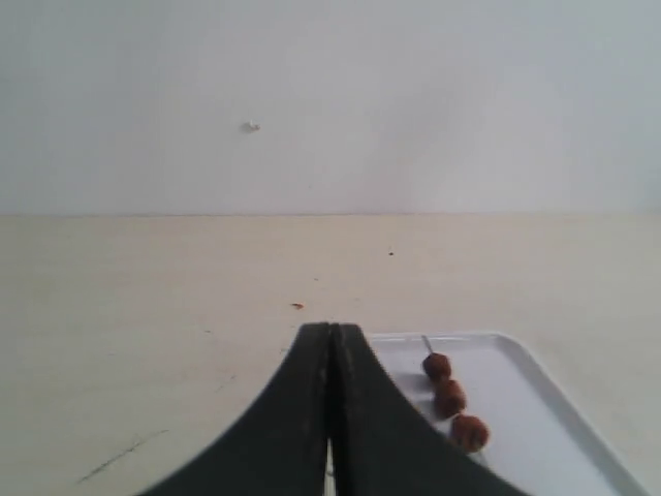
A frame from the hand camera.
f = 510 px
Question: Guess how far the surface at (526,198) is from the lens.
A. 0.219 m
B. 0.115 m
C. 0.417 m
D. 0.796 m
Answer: D.

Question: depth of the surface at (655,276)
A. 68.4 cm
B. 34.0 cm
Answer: A.

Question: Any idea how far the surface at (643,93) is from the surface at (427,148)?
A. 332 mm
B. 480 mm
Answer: A.

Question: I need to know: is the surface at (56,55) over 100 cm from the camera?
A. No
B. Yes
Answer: A.

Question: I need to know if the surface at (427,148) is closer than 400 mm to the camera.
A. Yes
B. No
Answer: B.

